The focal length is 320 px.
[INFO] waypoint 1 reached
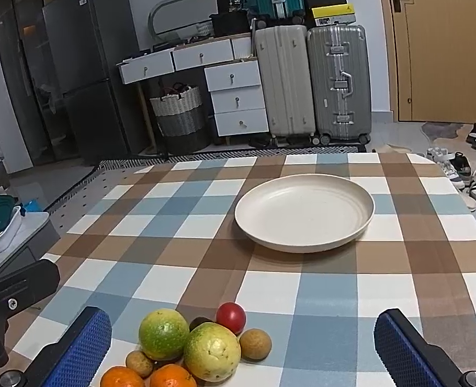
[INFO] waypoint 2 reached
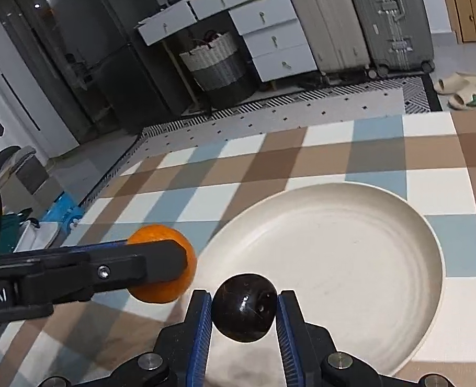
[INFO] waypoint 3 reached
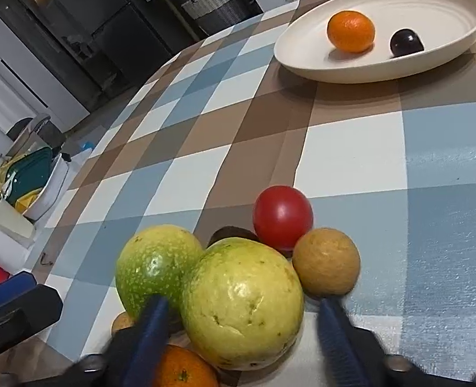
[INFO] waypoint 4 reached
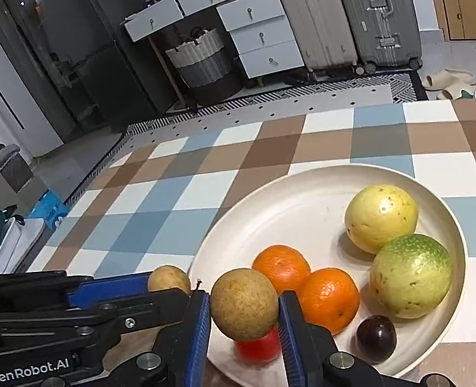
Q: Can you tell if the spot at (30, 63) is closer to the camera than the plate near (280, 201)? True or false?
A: False
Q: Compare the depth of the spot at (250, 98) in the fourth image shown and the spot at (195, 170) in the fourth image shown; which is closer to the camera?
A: The spot at (195, 170) in the fourth image shown
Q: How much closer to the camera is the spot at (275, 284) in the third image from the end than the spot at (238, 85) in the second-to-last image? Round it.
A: 8cm
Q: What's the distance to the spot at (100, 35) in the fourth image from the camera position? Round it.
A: 177cm
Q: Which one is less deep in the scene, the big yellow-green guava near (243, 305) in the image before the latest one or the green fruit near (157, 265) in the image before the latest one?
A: The big yellow-green guava
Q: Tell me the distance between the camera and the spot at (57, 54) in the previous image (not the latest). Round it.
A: 232cm
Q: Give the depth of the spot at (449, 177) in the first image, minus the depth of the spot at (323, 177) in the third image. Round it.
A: 105cm
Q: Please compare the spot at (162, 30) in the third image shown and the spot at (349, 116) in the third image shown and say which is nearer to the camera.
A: The spot at (349, 116) in the third image shown
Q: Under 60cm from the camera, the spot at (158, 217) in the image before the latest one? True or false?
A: True
